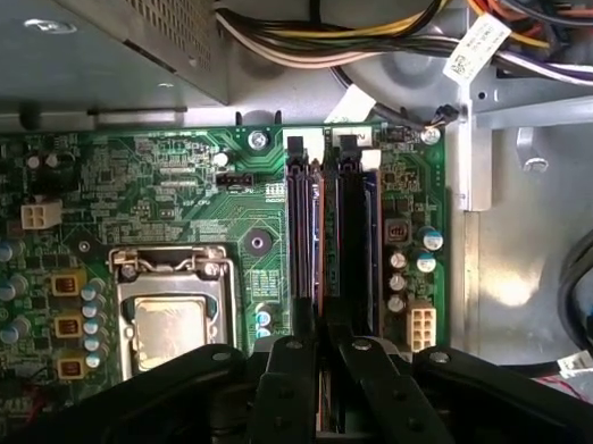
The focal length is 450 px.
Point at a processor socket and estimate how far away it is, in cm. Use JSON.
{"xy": [175, 291], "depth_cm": 19.0}
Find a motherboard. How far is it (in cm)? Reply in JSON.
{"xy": [86, 256], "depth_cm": 19.4}
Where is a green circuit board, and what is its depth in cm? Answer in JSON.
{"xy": [132, 189], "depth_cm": 19.1}
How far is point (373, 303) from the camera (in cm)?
17.3
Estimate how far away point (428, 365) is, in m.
0.104
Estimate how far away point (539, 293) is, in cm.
21.0
